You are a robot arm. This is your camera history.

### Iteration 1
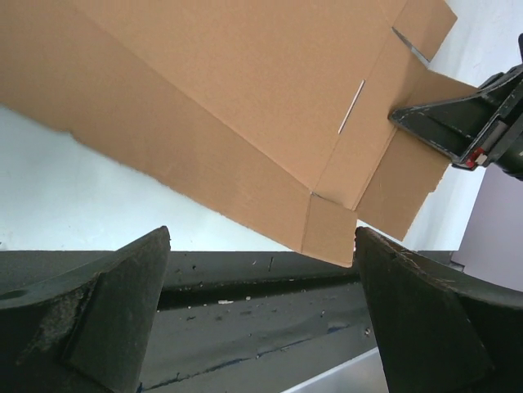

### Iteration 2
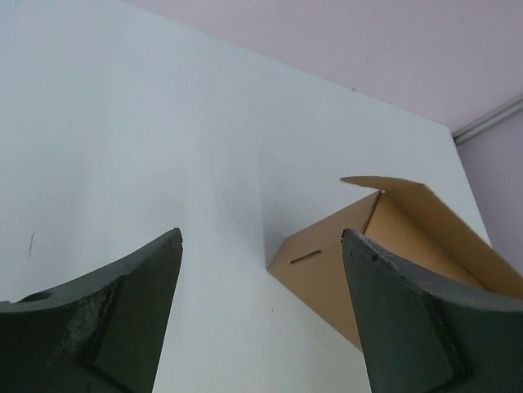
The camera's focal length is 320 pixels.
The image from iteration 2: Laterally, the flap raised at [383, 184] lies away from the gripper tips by 11 centimetres to the right.
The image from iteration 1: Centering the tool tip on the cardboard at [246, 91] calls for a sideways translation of 1 centimetre to the left.
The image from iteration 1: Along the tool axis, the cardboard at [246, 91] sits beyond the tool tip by 11 centimetres.
